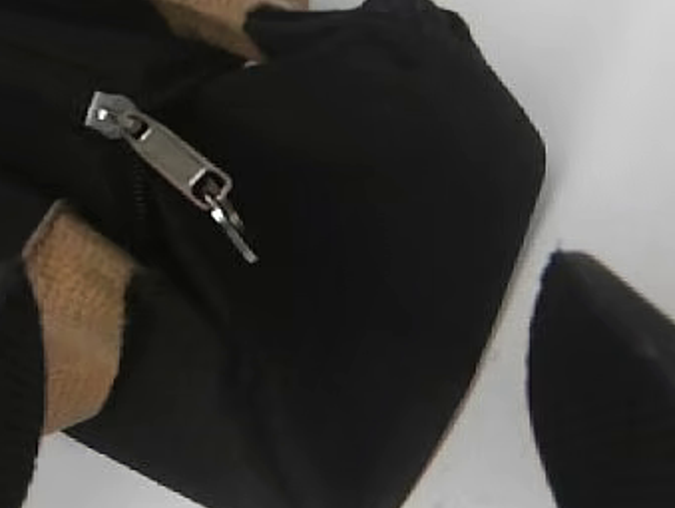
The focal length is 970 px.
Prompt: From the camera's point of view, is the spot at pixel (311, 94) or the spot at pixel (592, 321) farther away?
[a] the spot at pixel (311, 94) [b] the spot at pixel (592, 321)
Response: [a]

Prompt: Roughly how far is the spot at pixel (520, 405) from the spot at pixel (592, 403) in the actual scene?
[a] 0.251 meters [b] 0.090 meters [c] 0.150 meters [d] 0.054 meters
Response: [a]

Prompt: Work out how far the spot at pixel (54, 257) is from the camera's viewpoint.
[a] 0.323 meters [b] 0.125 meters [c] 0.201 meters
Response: [c]

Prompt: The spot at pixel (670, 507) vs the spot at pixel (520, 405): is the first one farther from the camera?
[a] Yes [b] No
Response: [b]

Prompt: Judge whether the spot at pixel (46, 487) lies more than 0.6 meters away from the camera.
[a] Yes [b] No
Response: [b]

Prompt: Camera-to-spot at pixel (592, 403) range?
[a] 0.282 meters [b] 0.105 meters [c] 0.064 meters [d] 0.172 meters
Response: [b]

